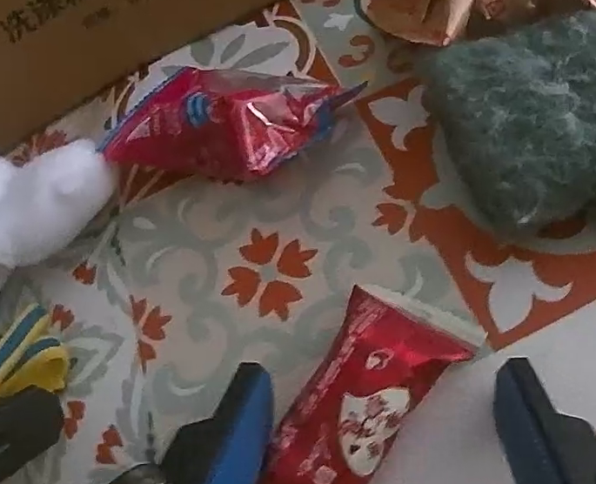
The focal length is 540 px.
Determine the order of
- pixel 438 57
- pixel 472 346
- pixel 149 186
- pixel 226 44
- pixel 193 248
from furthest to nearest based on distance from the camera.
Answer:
pixel 226 44, pixel 149 186, pixel 193 248, pixel 438 57, pixel 472 346

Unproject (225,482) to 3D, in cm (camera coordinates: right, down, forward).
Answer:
(-1.4, 4.2, 8.7)

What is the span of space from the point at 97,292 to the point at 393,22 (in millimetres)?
143

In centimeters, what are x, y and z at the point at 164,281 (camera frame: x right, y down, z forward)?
(-4.3, 1.3, 16.8)

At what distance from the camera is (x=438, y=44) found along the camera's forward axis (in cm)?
15.2

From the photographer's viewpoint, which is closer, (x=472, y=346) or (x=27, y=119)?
(x=472, y=346)

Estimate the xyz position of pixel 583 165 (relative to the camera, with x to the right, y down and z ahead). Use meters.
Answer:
(0.070, -0.019, 0.118)

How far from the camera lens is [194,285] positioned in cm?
16.3

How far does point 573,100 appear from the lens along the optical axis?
0.417 ft

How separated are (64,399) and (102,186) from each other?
7.0 centimetres

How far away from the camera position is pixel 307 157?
0.578 ft

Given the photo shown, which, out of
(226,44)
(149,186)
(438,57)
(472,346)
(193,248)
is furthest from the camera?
(226,44)

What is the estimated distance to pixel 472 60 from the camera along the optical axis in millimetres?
145

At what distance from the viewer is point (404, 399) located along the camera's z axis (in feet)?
0.371

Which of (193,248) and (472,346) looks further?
(193,248)

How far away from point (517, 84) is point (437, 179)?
3.8cm

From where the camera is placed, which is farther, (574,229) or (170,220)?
(170,220)

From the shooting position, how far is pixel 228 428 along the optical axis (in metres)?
0.096

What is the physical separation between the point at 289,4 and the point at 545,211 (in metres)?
0.161

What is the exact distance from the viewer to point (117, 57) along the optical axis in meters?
0.223

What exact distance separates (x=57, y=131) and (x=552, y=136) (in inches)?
8.31

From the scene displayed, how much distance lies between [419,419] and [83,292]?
0.392ft

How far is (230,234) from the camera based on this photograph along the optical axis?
169 mm
